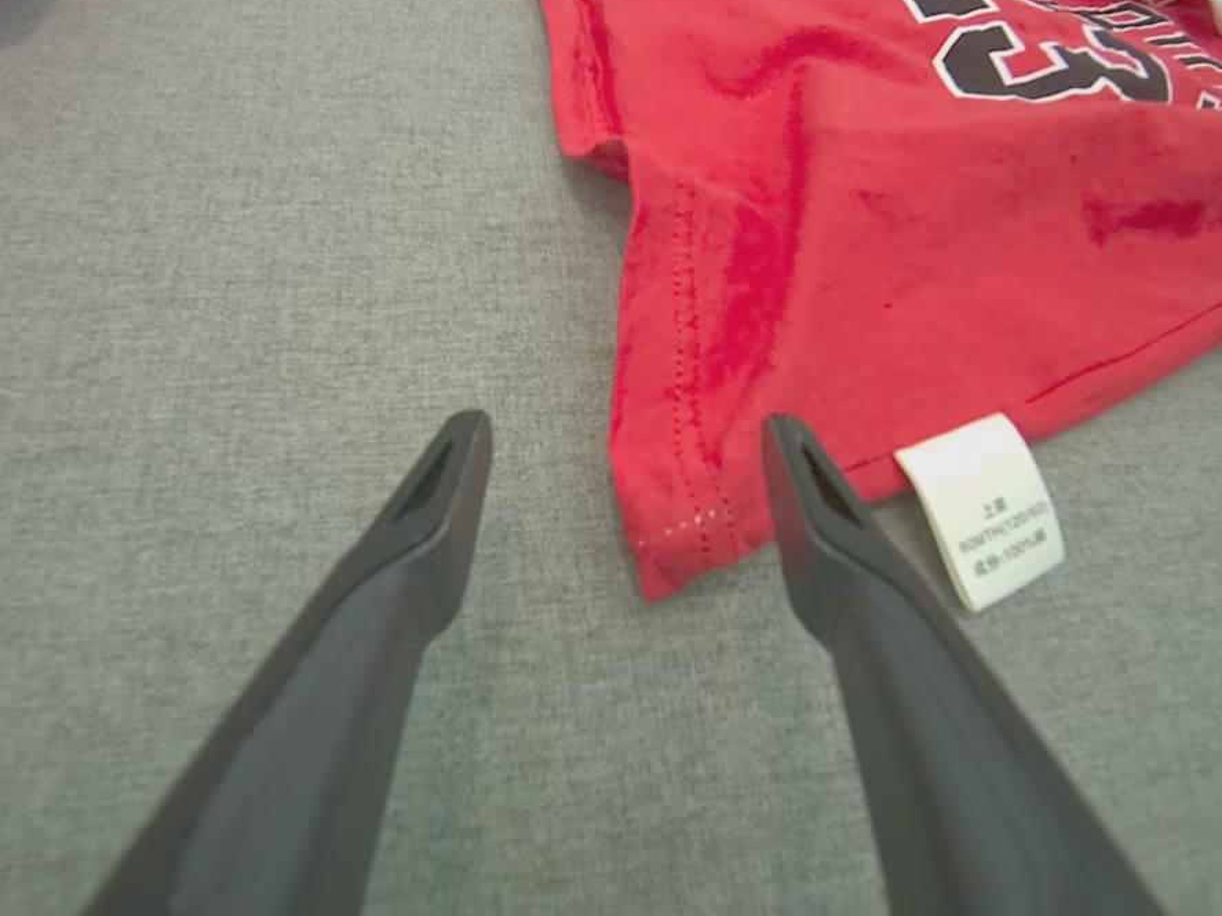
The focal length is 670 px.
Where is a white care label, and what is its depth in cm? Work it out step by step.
Pixel: (987, 508)
Edges: (952, 431), (1022, 587)
Span in pixels = sqrt((1022 - 952)^2 + (587 - 431)^2) = 171 px
Physical span: about 3.2 cm
Depth = focal length * physical span / span in pixels = 670 * 3.2 / 171 = 12.5 cm
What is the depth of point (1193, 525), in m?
0.14
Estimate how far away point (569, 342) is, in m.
0.14
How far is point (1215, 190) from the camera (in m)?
0.17
